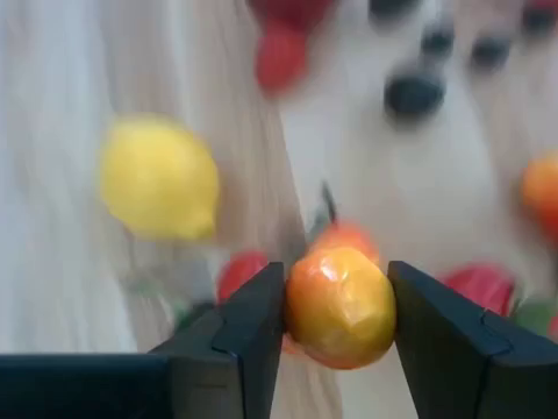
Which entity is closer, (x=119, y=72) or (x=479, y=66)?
(x=479, y=66)

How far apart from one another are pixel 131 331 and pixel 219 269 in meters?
0.045

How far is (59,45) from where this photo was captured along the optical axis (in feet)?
0.652

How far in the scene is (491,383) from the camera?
0.054 m

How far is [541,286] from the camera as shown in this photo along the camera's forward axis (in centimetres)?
14.9

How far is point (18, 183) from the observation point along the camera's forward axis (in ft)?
0.607

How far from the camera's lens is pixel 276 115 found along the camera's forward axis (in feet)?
0.584

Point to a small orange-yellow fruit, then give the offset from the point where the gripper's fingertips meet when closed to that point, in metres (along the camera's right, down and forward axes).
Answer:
(338,305), offset (-0.004, 0.002, -0.021)

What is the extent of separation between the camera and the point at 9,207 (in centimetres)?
18.3

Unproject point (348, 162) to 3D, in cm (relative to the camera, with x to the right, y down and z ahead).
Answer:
(3.2, -2.1, 16.9)

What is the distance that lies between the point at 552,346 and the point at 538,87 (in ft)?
0.510

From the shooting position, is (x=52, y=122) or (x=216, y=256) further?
(x=52, y=122)

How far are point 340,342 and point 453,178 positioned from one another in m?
0.109

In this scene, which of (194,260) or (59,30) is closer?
(194,260)

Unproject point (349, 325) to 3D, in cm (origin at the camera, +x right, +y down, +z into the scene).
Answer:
(1.6, 2.7, 8.6)

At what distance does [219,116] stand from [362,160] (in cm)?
7.0

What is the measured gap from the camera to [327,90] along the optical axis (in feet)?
0.584

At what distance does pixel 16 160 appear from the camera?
18.8 centimetres
